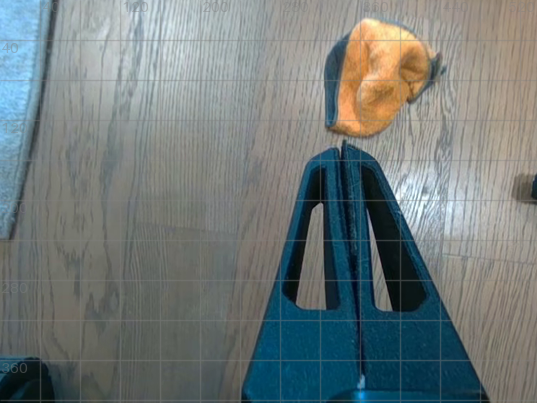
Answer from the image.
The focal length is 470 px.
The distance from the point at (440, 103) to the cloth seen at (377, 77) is 10.9 centimeters.
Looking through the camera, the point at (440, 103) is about 57.4 centimeters away.
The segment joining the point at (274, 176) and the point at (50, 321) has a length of 33.2 centimeters.
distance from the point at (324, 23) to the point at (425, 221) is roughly 28.4 centimeters
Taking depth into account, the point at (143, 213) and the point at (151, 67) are 18.6 centimeters apart.
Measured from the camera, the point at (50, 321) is 59.8 centimeters away.
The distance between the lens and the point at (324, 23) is 58.2 centimeters.
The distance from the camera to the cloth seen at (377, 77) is 52.2 centimeters.
